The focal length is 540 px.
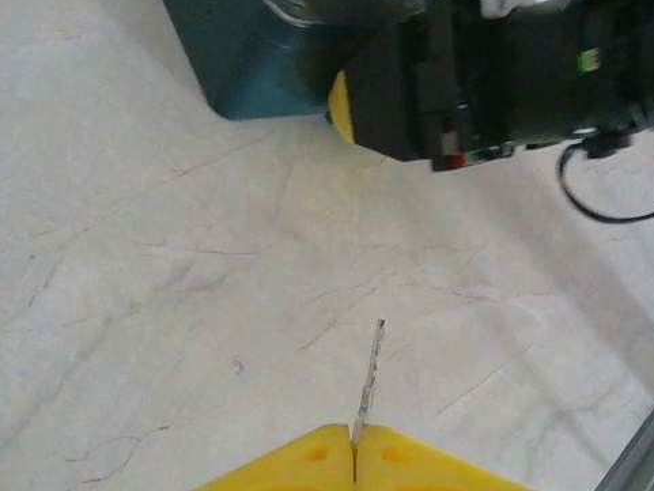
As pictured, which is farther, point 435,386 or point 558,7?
point 435,386

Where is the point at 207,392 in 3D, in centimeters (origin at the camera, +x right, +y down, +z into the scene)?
(-4.8, 6.0, 21.8)

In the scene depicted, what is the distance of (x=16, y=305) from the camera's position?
0.643ft

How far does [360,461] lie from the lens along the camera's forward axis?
2.98 inches

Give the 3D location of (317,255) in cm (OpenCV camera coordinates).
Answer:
(-0.5, 0.5, 27.4)

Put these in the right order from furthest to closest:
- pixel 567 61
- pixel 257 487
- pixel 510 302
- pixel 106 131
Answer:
pixel 510 302 > pixel 106 131 > pixel 567 61 > pixel 257 487

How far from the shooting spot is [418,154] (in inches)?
9.15

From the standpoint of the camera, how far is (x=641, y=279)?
0.438 metres

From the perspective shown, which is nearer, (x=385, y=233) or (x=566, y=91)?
(x=566, y=91)

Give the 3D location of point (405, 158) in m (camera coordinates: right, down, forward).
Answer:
(0.035, -0.039, 0.237)

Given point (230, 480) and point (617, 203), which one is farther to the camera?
point (617, 203)

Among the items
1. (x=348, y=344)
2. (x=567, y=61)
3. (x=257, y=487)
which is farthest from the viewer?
(x=348, y=344)

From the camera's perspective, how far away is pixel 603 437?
333 mm

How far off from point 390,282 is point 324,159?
7.8 centimetres

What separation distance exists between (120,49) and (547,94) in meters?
0.197

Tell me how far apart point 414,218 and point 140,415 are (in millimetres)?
190

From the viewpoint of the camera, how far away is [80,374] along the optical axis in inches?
7.77

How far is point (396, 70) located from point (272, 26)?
55mm

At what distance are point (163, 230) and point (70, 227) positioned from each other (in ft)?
0.122

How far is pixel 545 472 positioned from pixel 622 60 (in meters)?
0.228

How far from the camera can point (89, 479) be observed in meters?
0.186

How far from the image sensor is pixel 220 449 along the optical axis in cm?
21.2

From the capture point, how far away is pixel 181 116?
0.265 m
